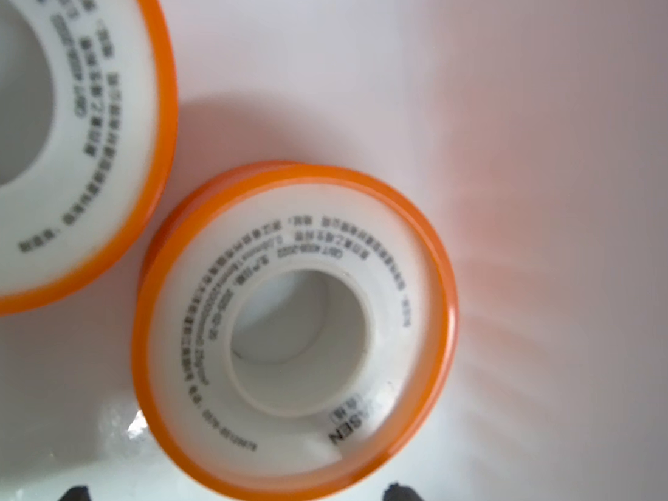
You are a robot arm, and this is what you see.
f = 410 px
In camera coordinates, the point at (105, 45) has a depth of 6.0 centimeters.
The distance from the camera to the point at (56, 272) is 6.3 centimeters.
From where the picture was taken, the point at (91, 131) is about 6.1 centimeters away.
The estimated distance from the point at (91, 131) to the point at (56, 272) is 2.3 centimeters.
By my estimate, the point at (338, 215) is 7.9 centimeters from the camera.
